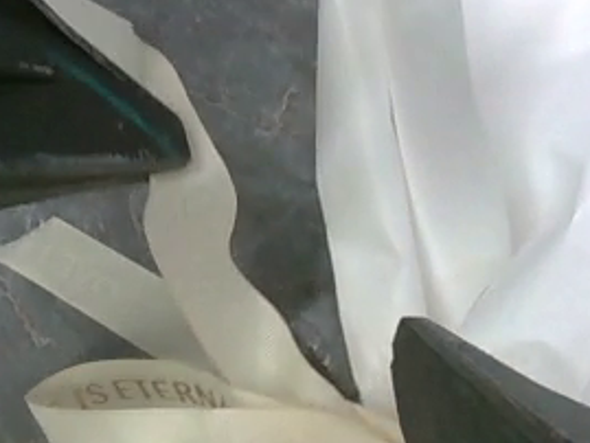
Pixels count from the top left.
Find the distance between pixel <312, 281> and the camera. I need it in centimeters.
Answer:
30.2
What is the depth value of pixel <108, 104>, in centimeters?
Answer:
19.2
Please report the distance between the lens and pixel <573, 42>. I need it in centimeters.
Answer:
22.0
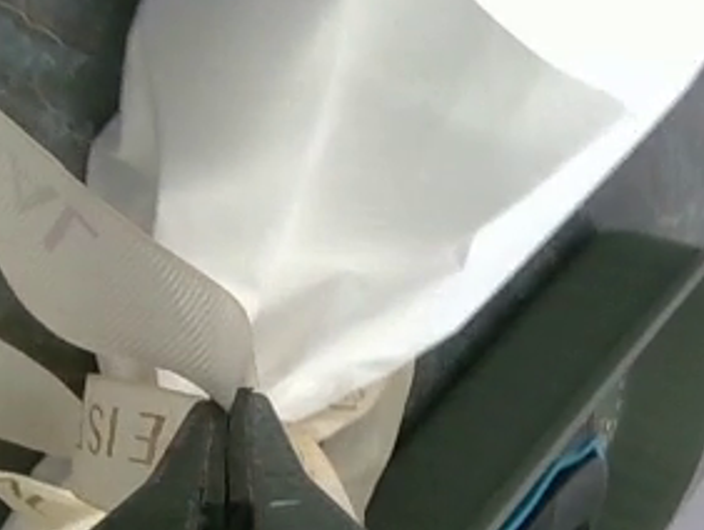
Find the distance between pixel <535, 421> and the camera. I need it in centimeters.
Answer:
40.8
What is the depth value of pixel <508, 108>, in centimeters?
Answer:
20.0
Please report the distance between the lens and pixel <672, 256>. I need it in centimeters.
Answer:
46.6
